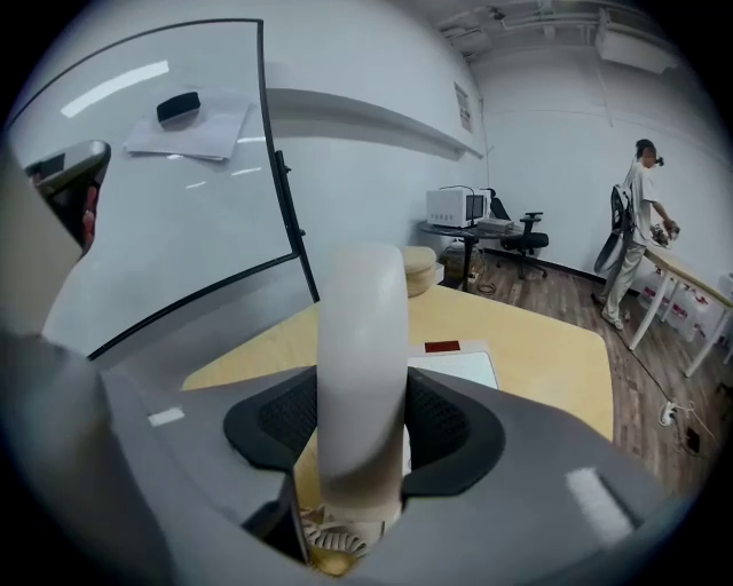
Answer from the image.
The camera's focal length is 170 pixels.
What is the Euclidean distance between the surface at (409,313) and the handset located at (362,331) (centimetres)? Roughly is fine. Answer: approximately 28 cm
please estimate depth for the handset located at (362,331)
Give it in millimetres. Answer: approximately 84 mm
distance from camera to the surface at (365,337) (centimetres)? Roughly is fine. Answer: approximately 8 cm
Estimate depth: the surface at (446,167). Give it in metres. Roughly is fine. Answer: approximately 1.46 m
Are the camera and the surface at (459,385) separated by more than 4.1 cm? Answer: yep
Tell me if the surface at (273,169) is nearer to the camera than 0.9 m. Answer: yep
